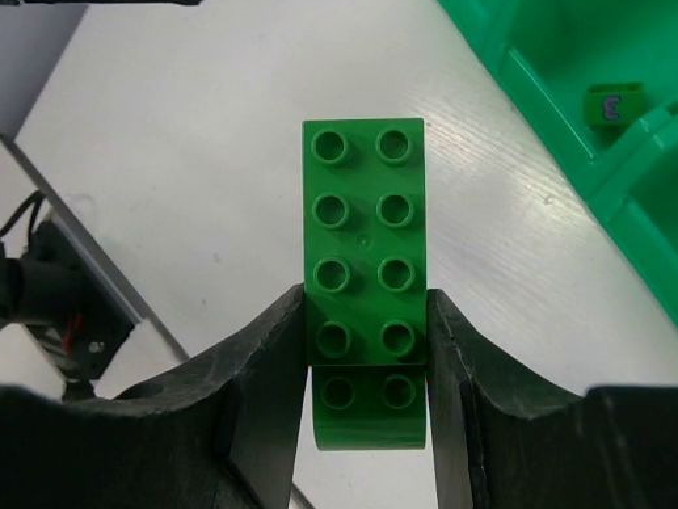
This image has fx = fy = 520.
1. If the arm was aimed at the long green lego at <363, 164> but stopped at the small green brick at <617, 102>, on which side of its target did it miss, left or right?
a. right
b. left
a
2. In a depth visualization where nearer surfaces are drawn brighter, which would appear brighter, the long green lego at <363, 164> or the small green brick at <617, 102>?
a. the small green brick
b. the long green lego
b
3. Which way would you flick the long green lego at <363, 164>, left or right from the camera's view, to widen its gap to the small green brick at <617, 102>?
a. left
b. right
a
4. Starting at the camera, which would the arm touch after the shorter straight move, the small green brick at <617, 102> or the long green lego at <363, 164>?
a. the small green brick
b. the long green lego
b
